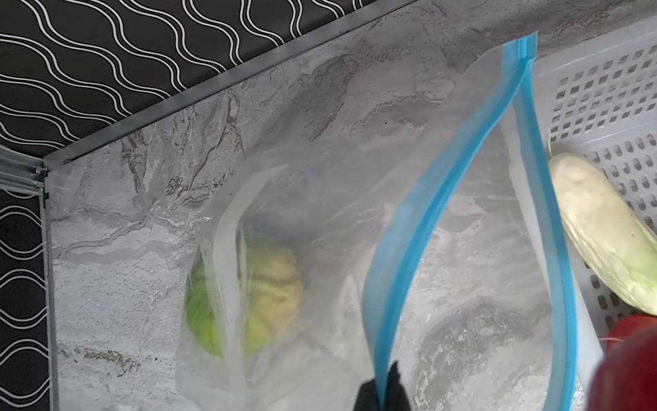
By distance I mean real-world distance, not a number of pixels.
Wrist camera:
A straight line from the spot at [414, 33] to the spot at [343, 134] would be 129 mm long.
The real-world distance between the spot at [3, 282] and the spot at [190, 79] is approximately 319 mm.
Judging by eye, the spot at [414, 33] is 393 mm from the camera.
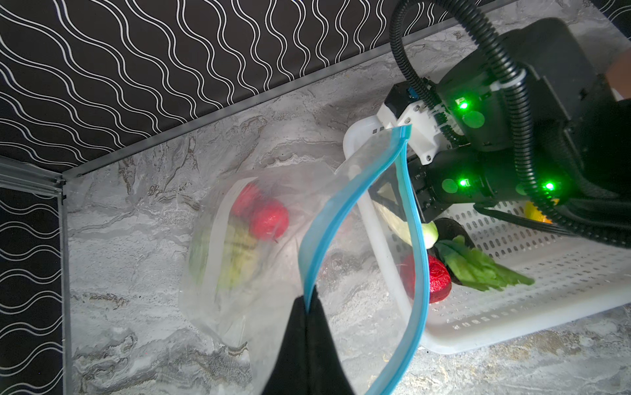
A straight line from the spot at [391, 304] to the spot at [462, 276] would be 111 mm long.
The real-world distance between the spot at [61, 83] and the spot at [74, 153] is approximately 170 mm.
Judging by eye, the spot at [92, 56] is 317 mm from the camera.
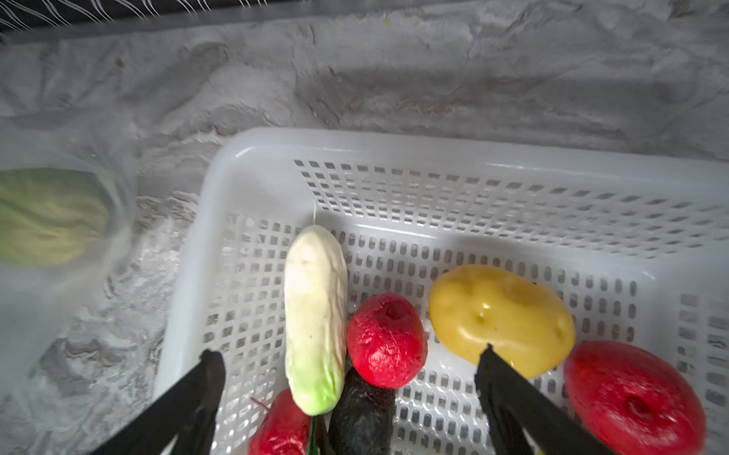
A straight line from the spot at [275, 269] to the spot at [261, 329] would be 46 mm long.
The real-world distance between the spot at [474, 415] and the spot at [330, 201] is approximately 199 mm.
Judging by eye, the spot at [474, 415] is 203 mm from the camera.
